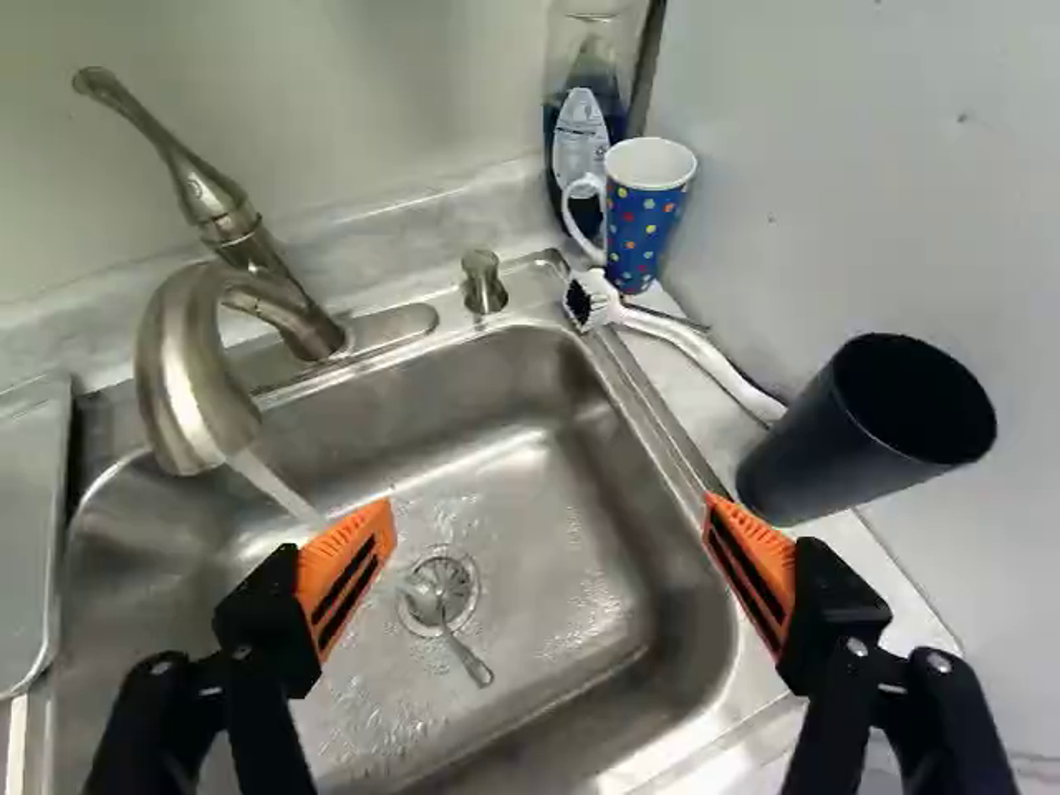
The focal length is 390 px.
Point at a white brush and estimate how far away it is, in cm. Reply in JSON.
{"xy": [593, 305], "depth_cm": 41.6}
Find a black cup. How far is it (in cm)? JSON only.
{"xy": [891, 414], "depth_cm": 26.2}
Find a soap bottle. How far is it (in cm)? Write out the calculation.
Location: (590, 57)
Edges: (544, 109), (627, 114)
Apparent size = √((627 − 544)² + (114 − 109)²) = 83 px
True size ≈ 8.2 cm
Distance from the camera = focal length × true size / apparent size = 390 × 8.2 / 83 = 38.5 cm
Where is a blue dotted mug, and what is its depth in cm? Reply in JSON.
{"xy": [650, 173], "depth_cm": 38.2}
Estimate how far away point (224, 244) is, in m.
0.30
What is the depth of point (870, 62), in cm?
22.6
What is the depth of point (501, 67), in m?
0.39
